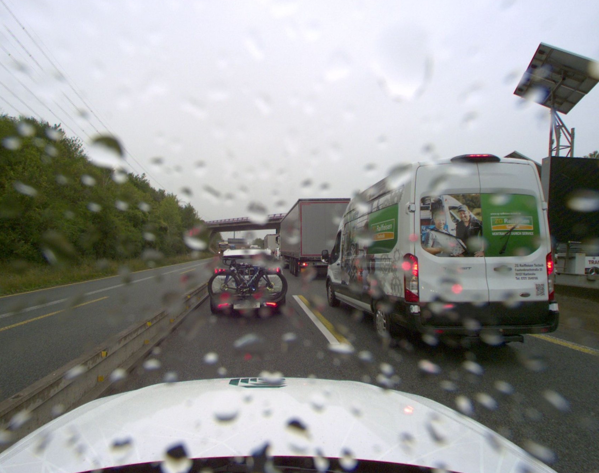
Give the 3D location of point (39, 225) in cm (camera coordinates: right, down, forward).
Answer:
(-1581, -65, 1883)

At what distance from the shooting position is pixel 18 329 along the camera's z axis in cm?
602

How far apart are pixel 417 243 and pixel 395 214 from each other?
63 centimetres

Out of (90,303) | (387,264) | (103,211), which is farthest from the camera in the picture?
(103,211)

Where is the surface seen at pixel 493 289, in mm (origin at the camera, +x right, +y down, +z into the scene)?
(2408, 680, 4718)

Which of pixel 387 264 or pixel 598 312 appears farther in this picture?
pixel 598 312

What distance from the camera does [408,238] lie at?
15.7 ft

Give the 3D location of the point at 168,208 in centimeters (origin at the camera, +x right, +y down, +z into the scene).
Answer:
(-2153, -457, 5382)

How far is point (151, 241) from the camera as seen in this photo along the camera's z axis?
125ft

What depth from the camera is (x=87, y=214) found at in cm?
2592

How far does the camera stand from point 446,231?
4774mm

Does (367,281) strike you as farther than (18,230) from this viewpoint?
No

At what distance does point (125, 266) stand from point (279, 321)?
73.8ft

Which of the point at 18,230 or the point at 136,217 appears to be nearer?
the point at 18,230

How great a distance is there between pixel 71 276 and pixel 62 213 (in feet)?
17.8

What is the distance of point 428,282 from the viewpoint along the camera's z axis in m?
4.69

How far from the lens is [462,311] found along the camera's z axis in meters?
4.63

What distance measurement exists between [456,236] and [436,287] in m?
0.69

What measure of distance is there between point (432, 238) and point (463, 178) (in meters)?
0.90

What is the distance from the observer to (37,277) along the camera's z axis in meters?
14.7

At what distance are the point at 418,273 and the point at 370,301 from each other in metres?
1.30

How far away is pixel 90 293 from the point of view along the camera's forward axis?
11.5m

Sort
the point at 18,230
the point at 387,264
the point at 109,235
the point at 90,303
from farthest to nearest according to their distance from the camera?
the point at 109,235 > the point at 18,230 > the point at 90,303 > the point at 387,264
